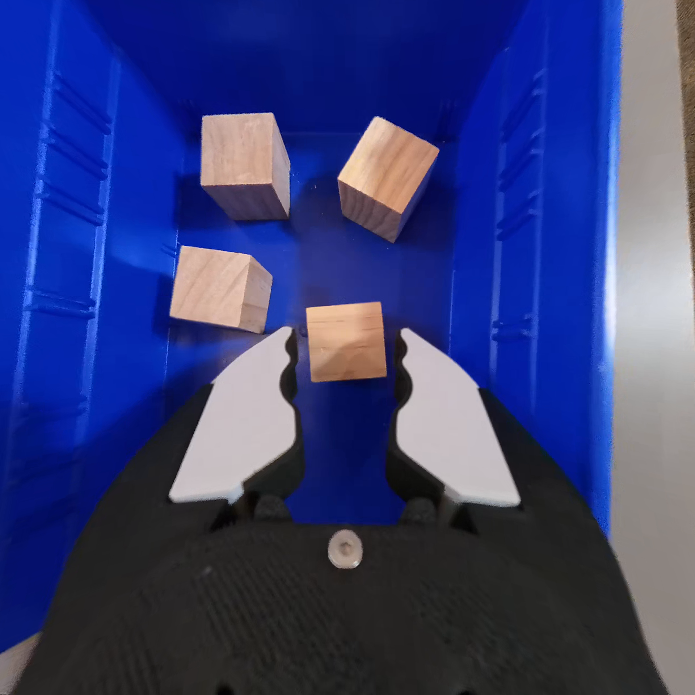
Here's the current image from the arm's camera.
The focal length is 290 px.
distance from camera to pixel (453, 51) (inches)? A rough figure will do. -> Approx. 6 in.
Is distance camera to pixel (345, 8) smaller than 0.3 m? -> Yes.
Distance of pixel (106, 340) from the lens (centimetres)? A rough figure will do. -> Approx. 15 cm.
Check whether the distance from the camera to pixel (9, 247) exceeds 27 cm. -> No.
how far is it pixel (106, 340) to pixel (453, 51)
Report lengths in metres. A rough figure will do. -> Approx. 0.23 m.
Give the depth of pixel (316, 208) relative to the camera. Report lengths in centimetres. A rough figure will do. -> Approx. 19 cm.
